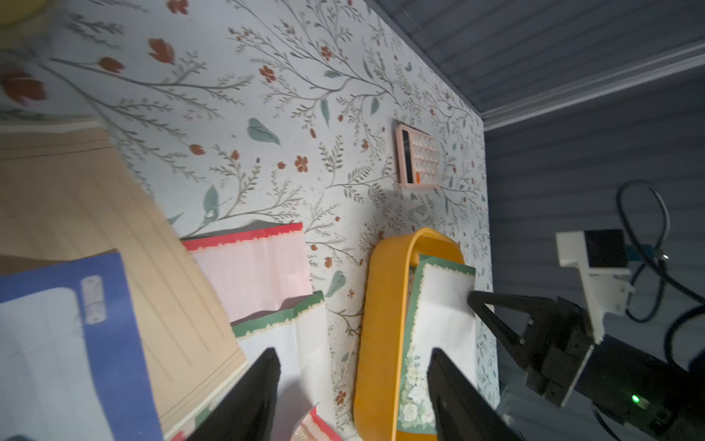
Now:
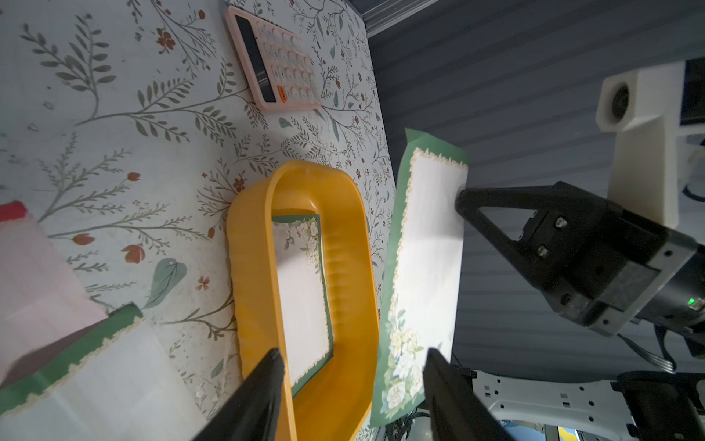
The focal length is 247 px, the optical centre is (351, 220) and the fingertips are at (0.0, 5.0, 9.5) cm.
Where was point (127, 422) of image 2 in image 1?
[306, 361]
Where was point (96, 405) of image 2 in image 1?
[301, 341]
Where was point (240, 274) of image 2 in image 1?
[373, 295]
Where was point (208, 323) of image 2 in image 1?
[347, 322]
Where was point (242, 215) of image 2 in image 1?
[383, 256]
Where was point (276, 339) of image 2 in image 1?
[396, 347]
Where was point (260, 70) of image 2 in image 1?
[408, 161]
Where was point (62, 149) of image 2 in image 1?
[318, 200]
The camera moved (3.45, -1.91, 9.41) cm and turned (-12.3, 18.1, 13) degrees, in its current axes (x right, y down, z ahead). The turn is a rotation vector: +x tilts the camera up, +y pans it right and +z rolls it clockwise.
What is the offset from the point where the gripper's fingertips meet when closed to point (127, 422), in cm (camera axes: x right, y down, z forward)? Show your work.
Same point in image 1: (306, 361)
Lens distortion: small
Corrected for the turn = (306, 361) rotated by (12.3, -18.1, -13) degrees = (256, 321)
Parallax in x = 256 − 127 = 129 px
Pixels from centre = 256 − 351 = -95 px
Depth = (focal length × move right − pixels from centre × move ahead) ÷ parallax = (247 × 3.45 − (-95) × 9.41) ÷ 129 = (852.15 − (-893.95)) ÷ 129 = 1746.1 ÷ 129 = 13.5 cm
Right of the camera ≈ -12.3 cm
Down from the camera ≈ 10.3 cm
Offset = (right, down, depth) − fingertips = (-12.3, 10.3, 13.5) − (0.0, 5.0, 9.5) = (-12.3, 5.3, 4.0) cm
If I closed now, would that point be between the fingertips? no
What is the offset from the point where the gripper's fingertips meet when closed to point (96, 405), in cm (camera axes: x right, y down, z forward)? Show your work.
Same point in image 1: (301, 341)
Lens distortion: small
Corrected for the turn = (301, 341) rotated by (12.3, -18.1, -13) degrees = (245, 306)
Parallax in x = 245 − 96 = 149 px
Pixels from centre = 245 − 351 = -106 px
Depth = (focal length × move right − pixels from centre × move ahead) ÷ parallax = (247 × 3.45 − (-106) × 9.41) ÷ 149 = (852.15 − (-997.46)) ÷ 149 = 1849.61 ÷ 149 = 12.4 cm
Right of the camera ≈ -12.9 cm
Down from the camera ≈ 8.7 cm
Offset = (right, down, depth) − fingertips = (-12.9, 8.7, 12.4) − (0.0, 5.0, 9.5) = (-12.9, 3.7, 2.9) cm
If I closed now, would that point be between the fingertips? no
